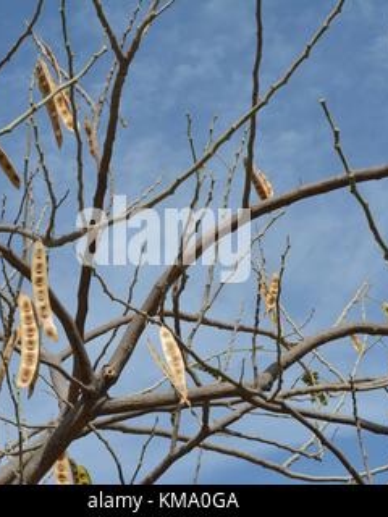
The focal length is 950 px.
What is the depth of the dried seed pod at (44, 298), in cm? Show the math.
Edge pixels: (35, 241), (49, 337)
Actual size ≈ 35.3 cm
Size in the image = √((49 − 35)² + (337 − 241)²) = 97 px
Distance from the camera = focal length × actual size / size in the image = 950 × 35.3 / 97 = 345.7 cm
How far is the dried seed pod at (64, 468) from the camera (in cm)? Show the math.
Edge pixels: (64, 453), (69, 484)
Actual size ≈ 12.8 cm
Size in the image = √((69 − 64)² + (484 − 453)²) = 31 px
Distance from the camera = focal length × actual size / size in the image = 950 × 12.8 / 31 = 392.3 cm
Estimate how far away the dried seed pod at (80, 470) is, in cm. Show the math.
Edge pixels: (73, 460), (74, 483)
Actual size ≈ 10.8 cm
Size in the image = √((74 − 73)² + (483 − 460)²) = 23 px
Distance from the camera = focal length × actual size / size in the image = 950 × 10.8 / 23 = 446.1 cm
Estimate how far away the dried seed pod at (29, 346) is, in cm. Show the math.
Edge pixels: (28, 296), (28, 388)
Actual size ≈ 31.9 cm
Size in the image = 388 − 296 = 92 px
Distance from the camera = focal length × actual size / size in the image = 950 × 31.9 / 92 = 329.4 cm
